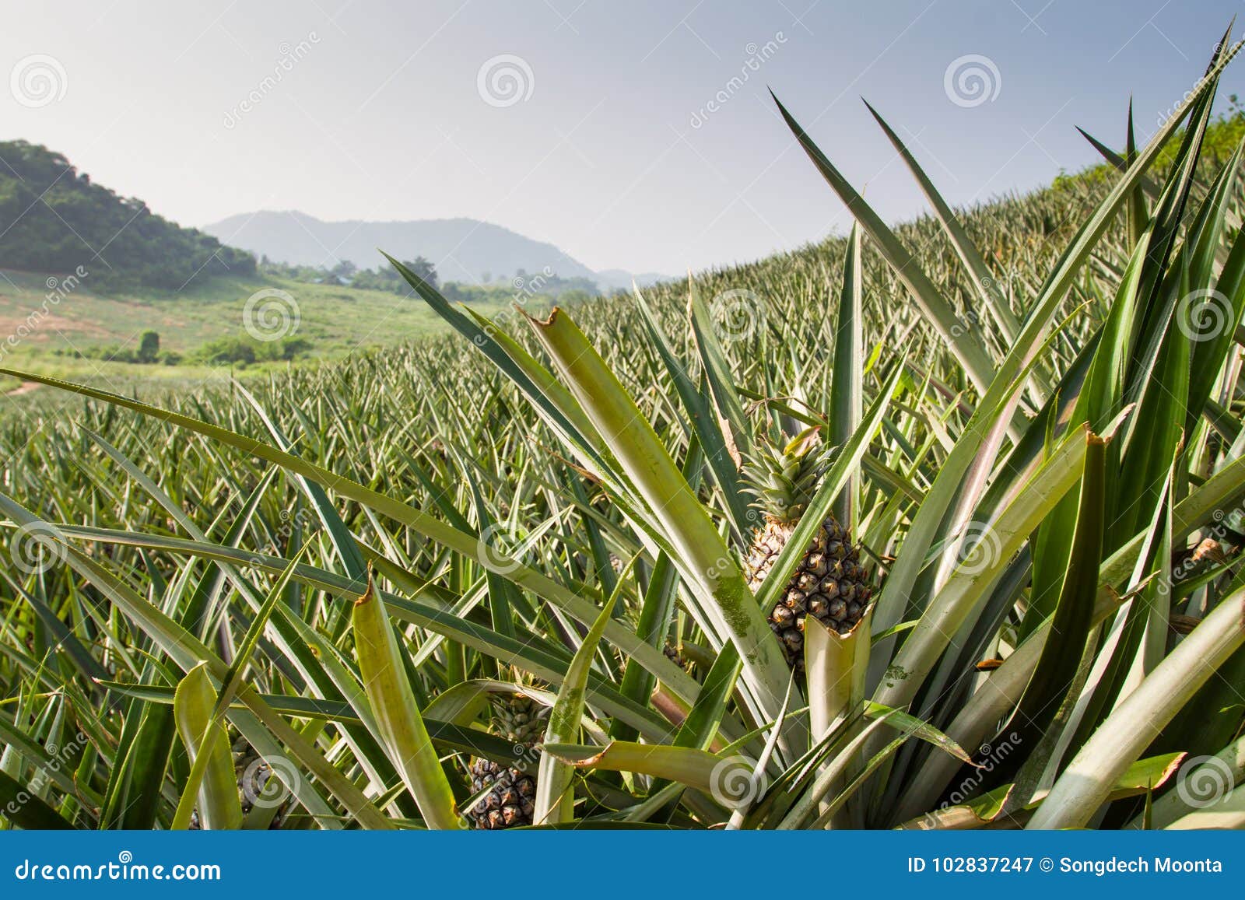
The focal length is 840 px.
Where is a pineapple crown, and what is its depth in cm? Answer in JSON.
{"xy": [786, 474], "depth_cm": 85.2}
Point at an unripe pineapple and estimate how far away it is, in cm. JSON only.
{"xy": [823, 558], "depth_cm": 85.0}
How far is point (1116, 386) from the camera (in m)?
0.81
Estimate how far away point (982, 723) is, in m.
0.75
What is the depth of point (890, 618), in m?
0.82
